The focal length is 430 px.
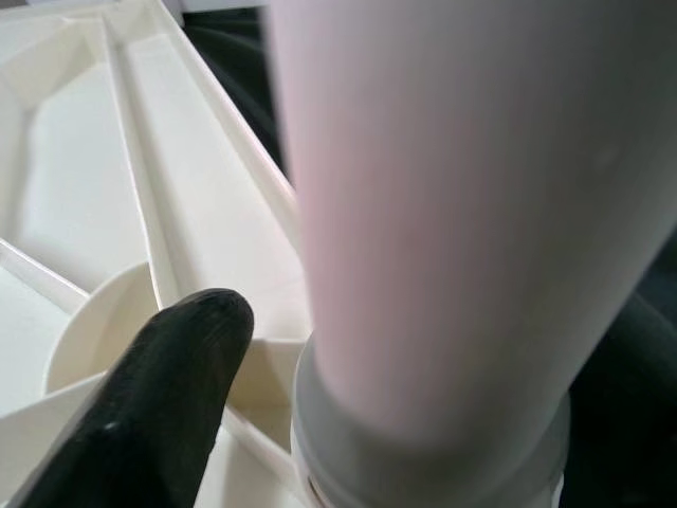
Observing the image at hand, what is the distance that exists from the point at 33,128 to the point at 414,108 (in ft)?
1.10

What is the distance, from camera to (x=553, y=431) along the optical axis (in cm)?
6.6

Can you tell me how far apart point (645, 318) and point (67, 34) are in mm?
446

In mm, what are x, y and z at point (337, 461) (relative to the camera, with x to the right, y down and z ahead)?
(0, 33, 67)

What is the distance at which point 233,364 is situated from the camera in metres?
0.08

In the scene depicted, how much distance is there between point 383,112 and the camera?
6.1 cm

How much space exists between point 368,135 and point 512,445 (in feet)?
0.17

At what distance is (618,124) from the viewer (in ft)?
0.17

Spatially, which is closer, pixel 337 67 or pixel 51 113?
pixel 337 67

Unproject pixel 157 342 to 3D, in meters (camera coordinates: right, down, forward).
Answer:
(-0.029, 0.015, 0.069)

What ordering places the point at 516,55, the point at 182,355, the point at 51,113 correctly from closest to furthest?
the point at 516,55 < the point at 182,355 < the point at 51,113

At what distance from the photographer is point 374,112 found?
0.205 feet

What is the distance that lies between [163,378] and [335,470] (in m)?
0.03

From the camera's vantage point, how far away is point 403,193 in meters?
0.06

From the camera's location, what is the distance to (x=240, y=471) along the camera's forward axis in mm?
107

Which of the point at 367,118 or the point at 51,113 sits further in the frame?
the point at 51,113

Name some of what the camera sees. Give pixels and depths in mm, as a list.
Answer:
- leg [455, 212]: 56 mm

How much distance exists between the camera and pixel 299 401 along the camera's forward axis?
0.259 feet
